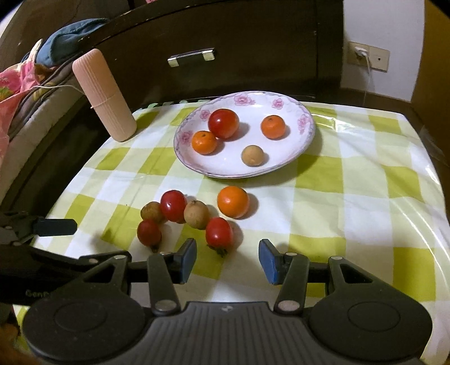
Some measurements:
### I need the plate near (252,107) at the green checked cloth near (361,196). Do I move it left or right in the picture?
right

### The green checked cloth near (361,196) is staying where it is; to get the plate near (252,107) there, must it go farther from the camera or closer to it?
closer

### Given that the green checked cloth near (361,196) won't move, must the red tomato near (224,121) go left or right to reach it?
right

